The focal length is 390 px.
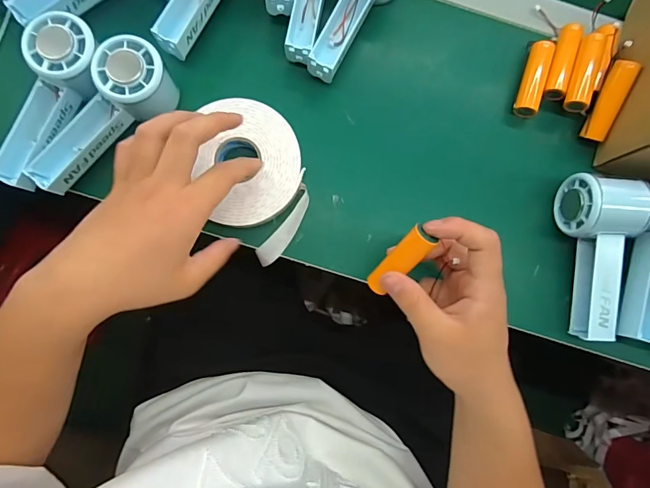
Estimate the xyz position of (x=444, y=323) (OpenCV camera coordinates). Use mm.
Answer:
(92, 61, 301)

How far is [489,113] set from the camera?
396 millimetres

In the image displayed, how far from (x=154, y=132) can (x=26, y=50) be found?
0.15 m

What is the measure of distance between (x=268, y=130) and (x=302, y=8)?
12.8 centimetres

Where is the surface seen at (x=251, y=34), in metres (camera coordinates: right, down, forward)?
(-0.073, -0.208, 0.387)

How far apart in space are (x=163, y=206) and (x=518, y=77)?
360 millimetres

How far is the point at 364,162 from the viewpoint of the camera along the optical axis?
388mm

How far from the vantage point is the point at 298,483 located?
1.157 ft

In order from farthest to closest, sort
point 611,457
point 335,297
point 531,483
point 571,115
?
point 611,457, point 335,297, point 571,115, point 531,483

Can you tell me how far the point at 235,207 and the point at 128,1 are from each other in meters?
0.24

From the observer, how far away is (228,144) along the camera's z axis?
0.37 metres

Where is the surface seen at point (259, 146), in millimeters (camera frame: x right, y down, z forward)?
(-61, -90, 365)

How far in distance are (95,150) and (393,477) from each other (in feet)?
1.42

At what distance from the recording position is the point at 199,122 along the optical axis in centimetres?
28.6

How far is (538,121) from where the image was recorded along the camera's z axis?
1.285ft

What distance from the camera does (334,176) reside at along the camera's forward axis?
38.6cm

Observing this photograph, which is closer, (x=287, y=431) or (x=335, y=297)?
(x=287, y=431)

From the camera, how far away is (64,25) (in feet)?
1.07

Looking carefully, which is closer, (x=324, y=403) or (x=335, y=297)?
(x=324, y=403)

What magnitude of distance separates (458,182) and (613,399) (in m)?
1.18

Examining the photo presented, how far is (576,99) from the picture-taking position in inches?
14.69

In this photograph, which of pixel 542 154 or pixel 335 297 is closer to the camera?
pixel 542 154

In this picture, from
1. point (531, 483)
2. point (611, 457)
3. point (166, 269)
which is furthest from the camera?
point (611, 457)
